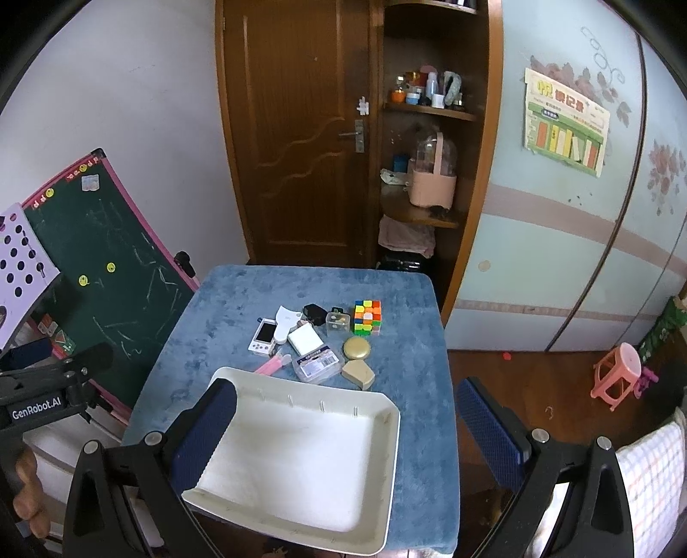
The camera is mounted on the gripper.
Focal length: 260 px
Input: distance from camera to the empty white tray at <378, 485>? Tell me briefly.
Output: I'd say 33.9 cm.
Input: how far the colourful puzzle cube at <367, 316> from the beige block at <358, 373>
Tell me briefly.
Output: About 11.9 cm, straight-line.
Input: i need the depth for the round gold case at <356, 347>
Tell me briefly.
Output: Approximately 52.4 cm.
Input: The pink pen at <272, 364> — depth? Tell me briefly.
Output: Somewhere near 48.9 cm.
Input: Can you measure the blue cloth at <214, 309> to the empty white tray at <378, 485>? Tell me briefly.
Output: Roughly 55.2 cm.
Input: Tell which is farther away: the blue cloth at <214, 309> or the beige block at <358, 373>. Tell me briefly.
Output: The blue cloth sits farther back.
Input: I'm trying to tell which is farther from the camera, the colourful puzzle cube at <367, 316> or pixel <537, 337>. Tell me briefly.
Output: Pixel <537, 337> lies farther out.
